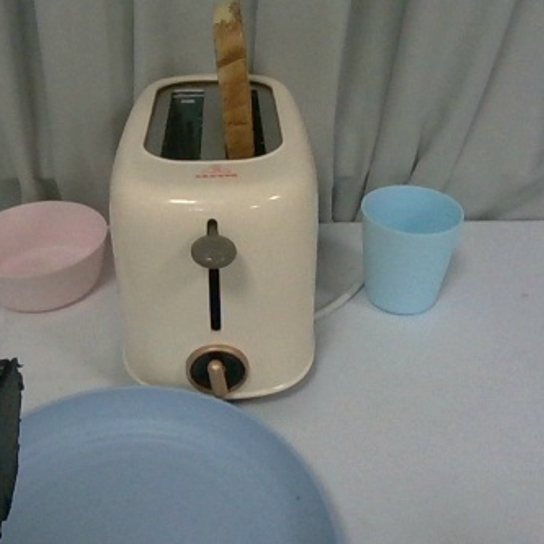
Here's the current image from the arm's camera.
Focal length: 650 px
From the current fingertip position, the blue plate seen at (159, 494) is reached by moving 4 centimetres to the left, 25 centimetres down and 16 centimetres forward.
To reach the light blue cup seen at (409, 273), the hand has to go right.
The gripper's remaining advance to be level with the light blue cup seen at (409, 273) is 32 centimetres.
